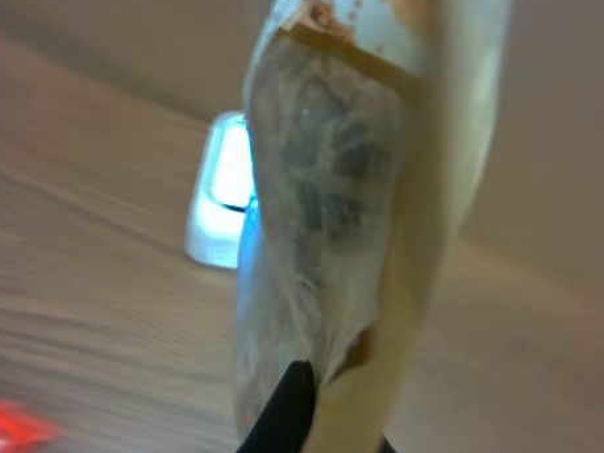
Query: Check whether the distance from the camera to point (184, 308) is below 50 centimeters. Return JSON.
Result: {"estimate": true}
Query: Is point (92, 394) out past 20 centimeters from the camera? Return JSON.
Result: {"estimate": true}
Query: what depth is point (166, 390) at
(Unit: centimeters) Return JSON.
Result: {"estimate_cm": 33.1}
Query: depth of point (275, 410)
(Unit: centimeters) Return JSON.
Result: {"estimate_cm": 7.0}
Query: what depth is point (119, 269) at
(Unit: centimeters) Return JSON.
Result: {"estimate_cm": 37.6}
